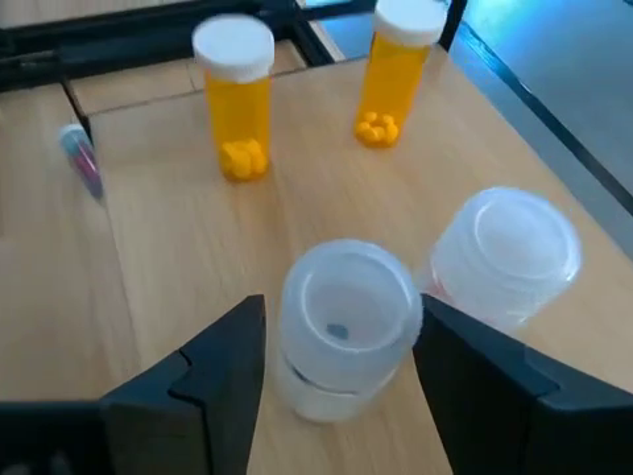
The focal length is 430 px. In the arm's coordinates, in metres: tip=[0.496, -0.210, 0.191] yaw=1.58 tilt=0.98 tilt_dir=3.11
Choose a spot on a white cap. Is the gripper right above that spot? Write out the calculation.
White cap: at (232, 37)
Spot straight below the gripper: (345, 310)
Gap right in the image ≈ -0.035 m
Gap up in the image ≈ 0.087 m
Image right, in the arm's axes = (cos(yaw), sin(yaw)) = (cos(1.58), sin(1.58)) = (-0.009, 1.000)
Image up, in the arm's axes = (-sin(yaw), cos(yaw)) = (-1.000, -0.009)
Move = gap right × image right + gap up × image up = -0.035 × (-0.009, 1.000) + 0.087 × (-1.000, -0.009) = (-0.087, -0.036) m
New position = tip + move = (0.496, -0.210) + (-0.087, -0.036) = (0.409, -0.246) m
Distance to move = √((-0.087)² + (-0.036)²) = 0.094 m
Lined up (within 0.02 m)? 0.094 ≥ 0.02, so no
